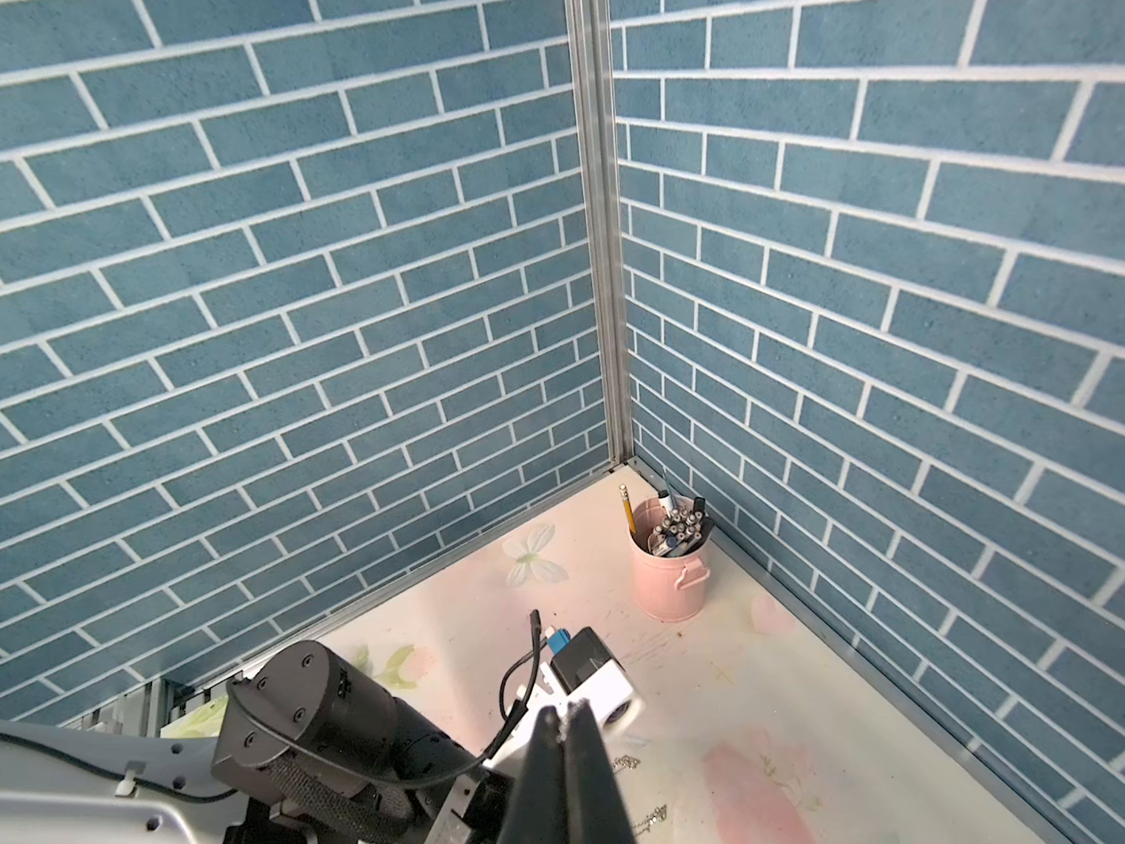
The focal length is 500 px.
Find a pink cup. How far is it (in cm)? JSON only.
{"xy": [666, 577], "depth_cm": 56.0}
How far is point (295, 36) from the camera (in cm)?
42.9
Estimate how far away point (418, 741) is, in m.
0.272
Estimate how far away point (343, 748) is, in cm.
24.5
